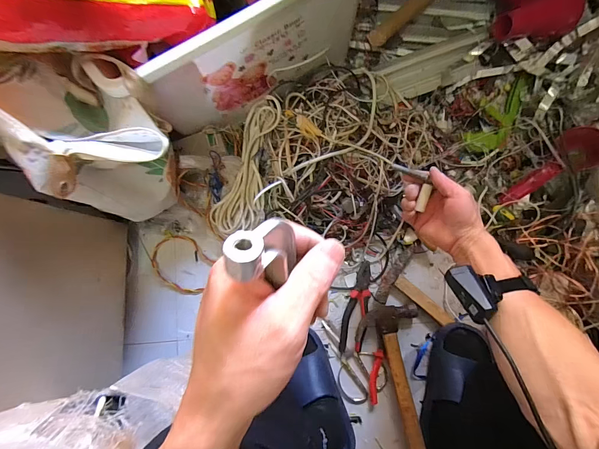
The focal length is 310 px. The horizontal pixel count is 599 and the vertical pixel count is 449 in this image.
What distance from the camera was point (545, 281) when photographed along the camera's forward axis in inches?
23.74

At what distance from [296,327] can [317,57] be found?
2.117 ft

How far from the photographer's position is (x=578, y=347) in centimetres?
32.0

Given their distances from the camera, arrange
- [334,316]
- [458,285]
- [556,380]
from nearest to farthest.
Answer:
[556,380], [458,285], [334,316]

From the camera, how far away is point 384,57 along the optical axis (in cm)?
73.4

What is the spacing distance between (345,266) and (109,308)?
1.723 feet

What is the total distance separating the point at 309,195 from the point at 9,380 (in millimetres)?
592

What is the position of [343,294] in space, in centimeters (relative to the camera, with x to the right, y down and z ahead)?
(10.1, 16.0, 70.4)

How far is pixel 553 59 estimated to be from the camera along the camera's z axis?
64.7 centimetres

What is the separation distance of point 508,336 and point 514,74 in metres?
0.60

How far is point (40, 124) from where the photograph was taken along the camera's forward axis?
444 millimetres

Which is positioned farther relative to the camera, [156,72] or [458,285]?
[156,72]

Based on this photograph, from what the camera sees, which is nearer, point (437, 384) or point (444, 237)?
point (444, 237)

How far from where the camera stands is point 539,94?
65.8 cm

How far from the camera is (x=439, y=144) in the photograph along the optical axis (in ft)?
2.31

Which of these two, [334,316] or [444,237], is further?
[334,316]

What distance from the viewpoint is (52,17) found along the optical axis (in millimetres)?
376

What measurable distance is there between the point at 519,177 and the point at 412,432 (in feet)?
1.85

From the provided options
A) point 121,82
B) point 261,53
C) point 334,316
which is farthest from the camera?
point 334,316

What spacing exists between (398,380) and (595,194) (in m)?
0.55

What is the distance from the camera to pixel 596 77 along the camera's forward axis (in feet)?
1.99

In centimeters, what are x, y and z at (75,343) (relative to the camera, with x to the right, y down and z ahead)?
(-43.7, 23.3, 60.4)

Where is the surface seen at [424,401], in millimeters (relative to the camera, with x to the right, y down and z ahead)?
(257, 362, 633)
